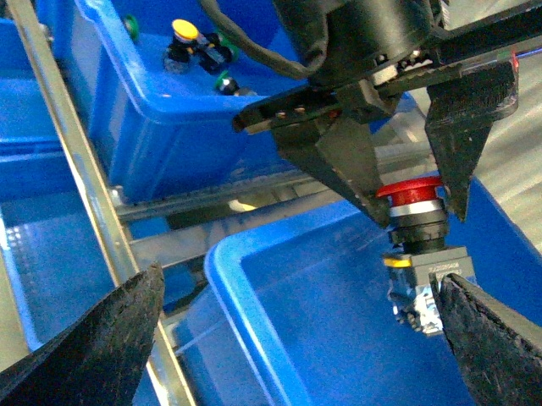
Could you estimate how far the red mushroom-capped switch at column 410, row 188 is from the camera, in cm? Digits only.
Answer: 18.5
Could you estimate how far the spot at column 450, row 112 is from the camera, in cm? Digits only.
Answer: 15.1
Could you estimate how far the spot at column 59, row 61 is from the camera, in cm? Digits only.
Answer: 43.3
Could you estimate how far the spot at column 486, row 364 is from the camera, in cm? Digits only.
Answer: 8.0
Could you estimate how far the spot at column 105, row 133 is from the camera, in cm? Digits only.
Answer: 36.3
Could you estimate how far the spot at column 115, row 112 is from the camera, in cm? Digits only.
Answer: 32.2
